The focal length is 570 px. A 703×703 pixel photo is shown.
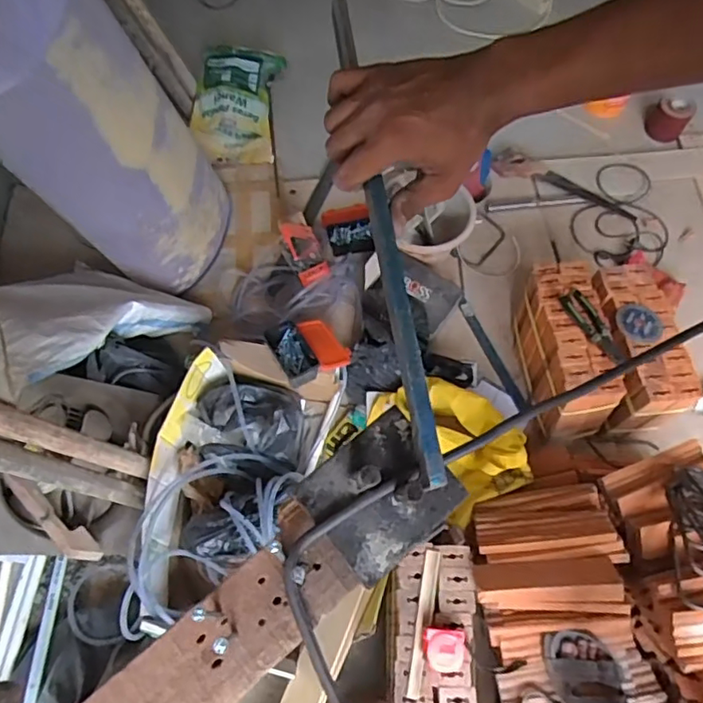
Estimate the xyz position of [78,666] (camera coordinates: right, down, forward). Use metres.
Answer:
(-0.485, 0.560, 1.003)

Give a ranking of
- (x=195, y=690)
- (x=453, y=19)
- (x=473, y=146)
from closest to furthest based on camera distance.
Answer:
(x=195, y=690), (x=473, y=146), (x=453, y=19)

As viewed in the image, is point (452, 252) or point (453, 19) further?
point (453, 19)

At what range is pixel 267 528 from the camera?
1.048 metres

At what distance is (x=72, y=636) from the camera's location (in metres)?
1.096

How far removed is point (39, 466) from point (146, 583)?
0.276 m

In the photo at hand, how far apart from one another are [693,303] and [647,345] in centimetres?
34.1

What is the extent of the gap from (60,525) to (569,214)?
4.932ft

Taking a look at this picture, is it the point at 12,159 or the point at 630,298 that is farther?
the point at 630,298

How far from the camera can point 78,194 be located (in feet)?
3.783

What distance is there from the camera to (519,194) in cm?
167.3

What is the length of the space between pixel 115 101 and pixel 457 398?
3.043 feet

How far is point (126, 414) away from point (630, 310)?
115.2 centimetres

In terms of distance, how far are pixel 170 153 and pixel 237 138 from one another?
44.6 cm

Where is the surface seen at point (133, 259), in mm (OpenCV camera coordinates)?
(-506, -214, 1319)

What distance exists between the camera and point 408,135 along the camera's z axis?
1.261ft

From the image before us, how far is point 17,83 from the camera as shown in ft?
3.164

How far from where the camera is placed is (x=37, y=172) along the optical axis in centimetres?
109.8

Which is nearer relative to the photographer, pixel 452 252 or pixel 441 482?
pixel 441 482

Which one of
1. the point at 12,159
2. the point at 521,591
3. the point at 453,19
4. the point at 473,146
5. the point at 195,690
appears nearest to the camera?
the point at 195,690

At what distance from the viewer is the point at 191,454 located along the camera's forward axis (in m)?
1.166

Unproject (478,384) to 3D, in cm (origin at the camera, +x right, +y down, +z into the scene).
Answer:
(31.8, 8.4, 143.1)

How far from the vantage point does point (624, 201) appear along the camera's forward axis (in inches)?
65.79
